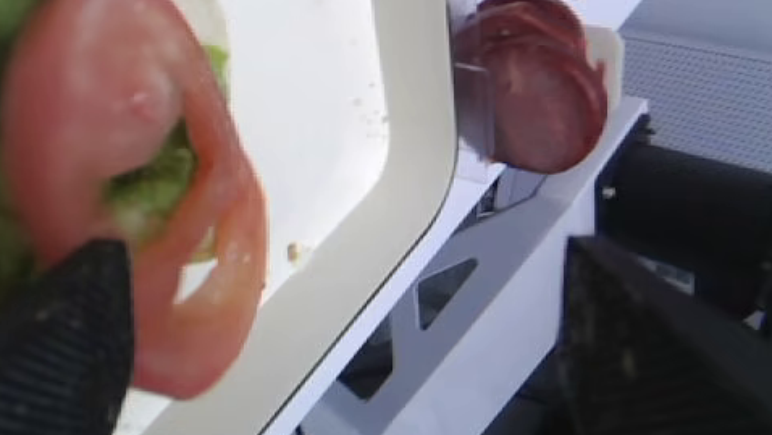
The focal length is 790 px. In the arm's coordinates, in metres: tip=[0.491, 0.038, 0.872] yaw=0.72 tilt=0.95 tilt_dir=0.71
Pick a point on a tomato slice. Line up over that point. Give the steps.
Tomato slice: pixel (117, 133)
Spot straight below the gripper: (132, 206)
Offset right in the picture ≈ -0.002 m
Offset up in the picture ≈ 0.016 m
Picture right, in the arm's axes = (cos(yaw), sin(yaw)) = (cos(0.72), sin(0.72)) = (0.752, 0.659)
Picture up, in the arm's axes = (-sin(yaw), cos(yaw)) = (-0.659, 0.752)
Move = offset right * picture right + offset up * picture up = -0.002 * (0.752, 0.659) + 0.016 * (-0.659, 0.752) = (-0.012, 0.011) m
New position = tip + move = (0.491, 0.038) + (-0.012, 0.011) = (0.479, 0.049) m
Length of the move = sqrt((-0.012)^2 + 0.011^2) = 0.016 m
Lined up before moving (within 0.02 m)? 0.016 < 0.02, so yes
